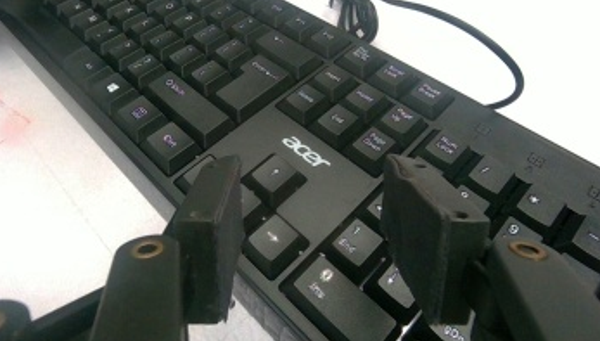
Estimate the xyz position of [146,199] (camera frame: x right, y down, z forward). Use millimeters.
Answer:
(-67, 13, 160)

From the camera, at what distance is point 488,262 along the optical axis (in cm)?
6.9

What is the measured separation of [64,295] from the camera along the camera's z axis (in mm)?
135

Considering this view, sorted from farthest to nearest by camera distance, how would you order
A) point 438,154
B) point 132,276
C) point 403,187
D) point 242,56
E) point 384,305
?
point 242,56
point 438,154
point 384,305
point 403,187
point 132,276

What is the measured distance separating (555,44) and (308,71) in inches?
6.50

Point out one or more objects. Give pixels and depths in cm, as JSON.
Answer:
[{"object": "arrow keys", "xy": [275, 238], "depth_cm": 13.1}, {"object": "brand logo", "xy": [305, 153], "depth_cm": 15.6}]

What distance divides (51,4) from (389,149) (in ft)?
0.717

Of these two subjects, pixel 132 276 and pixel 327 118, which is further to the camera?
pixel 327 118

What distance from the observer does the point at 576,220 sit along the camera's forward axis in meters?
0.138

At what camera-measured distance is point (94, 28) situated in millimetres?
200

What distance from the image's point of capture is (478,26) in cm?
24.5

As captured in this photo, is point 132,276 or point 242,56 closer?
point 132,276

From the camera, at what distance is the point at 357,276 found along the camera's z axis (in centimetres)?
12.6

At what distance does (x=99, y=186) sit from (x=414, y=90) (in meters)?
0.148

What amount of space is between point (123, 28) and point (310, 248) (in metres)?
0.162

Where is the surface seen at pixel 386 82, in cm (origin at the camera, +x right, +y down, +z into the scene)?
(4.0, -4.1, 17.5)

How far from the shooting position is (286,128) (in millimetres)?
163

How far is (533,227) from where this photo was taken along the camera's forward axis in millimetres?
136
